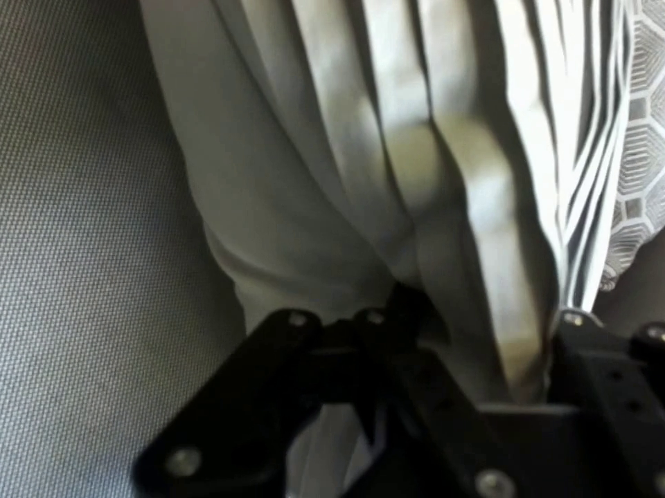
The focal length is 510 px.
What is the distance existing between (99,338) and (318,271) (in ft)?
0.283

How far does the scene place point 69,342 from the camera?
0.587 feet

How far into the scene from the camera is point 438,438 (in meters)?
0.077

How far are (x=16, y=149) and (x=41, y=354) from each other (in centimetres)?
6.9

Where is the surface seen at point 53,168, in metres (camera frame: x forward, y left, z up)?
(0.182, 0.097, 0.028)

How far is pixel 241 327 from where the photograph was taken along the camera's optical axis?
0.731 feet

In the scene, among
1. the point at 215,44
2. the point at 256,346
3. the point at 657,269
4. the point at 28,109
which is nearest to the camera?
the point at 256,346

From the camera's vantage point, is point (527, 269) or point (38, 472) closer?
point (527, 269)

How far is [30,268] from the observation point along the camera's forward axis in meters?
0.174

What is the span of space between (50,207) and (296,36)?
0.110 meters

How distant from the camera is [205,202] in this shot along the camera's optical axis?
6.49 inches

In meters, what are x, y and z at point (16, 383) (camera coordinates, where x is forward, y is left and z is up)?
(0.168, 0.101, -0.043)

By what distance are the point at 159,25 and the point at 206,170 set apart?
0.140ft

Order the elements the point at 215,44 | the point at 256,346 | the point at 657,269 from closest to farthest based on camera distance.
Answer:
the point at 256,346 < the point at 215,44 < the point at 657,269

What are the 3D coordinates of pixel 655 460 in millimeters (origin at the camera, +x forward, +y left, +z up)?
(71, -47, -31)

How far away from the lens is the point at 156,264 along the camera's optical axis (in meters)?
0.202

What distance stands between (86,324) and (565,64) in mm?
176

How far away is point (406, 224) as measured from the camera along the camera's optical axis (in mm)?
135

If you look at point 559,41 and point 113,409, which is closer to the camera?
point 559,41

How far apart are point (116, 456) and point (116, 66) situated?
14.5cm

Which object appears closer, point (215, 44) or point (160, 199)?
point (215, 44)

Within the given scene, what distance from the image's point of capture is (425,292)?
0.141 meters

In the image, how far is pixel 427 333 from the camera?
5.76 inches
